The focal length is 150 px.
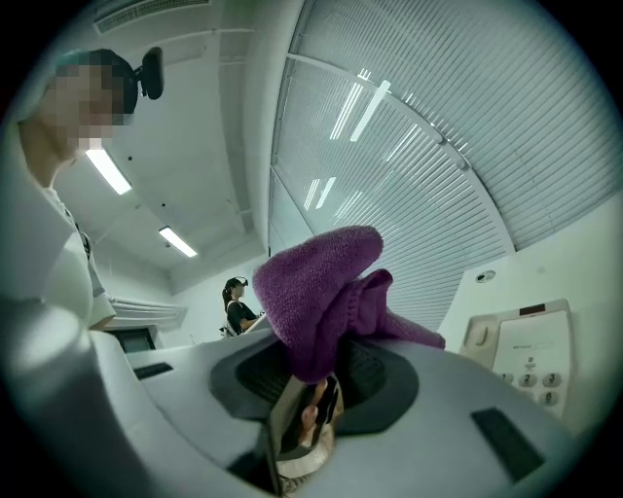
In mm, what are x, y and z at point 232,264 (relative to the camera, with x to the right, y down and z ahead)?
(-2242, 404, 3835)

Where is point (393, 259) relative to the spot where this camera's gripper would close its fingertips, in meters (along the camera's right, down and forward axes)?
(0.435, -0.004, 0.600)

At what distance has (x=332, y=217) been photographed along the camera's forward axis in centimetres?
100.4

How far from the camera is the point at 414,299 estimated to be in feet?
2.201

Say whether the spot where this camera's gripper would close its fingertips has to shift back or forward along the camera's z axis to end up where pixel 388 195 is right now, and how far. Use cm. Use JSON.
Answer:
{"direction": "forward", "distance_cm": 48.4}

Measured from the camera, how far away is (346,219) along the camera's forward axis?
894mm

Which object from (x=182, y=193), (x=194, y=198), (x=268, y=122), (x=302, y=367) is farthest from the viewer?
(x=194, y=198)

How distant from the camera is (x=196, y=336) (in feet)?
9.388

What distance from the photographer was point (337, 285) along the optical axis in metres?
0.089

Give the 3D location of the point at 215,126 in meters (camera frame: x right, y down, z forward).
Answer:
(-1.288, -1.651, 1.407)

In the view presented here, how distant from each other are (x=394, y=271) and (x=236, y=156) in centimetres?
280.8

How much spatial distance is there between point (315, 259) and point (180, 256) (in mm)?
4525

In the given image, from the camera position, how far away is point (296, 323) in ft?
0.260

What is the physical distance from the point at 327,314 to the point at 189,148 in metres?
2.616

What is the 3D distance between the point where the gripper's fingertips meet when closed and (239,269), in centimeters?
426.0

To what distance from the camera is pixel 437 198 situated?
16.58 inches

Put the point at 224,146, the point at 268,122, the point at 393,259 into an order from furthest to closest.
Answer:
1. the point at 224,146
2. the point at 268,122
3. the point at 393,259

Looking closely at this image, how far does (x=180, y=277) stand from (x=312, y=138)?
4642 mm

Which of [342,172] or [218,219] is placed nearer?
[342,172]

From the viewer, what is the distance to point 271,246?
3.239 metres

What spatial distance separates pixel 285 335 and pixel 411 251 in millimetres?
709

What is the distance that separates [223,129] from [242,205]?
6.112 feet

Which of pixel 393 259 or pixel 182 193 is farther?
pixel 182 193

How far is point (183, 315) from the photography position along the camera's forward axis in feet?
9.635

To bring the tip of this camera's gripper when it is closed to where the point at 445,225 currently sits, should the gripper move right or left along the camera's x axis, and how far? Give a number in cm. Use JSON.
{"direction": "right", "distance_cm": 50.5}

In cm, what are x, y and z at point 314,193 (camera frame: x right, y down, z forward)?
(2.4, -42.6, 105.7)

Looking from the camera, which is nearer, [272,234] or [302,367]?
[302,367]
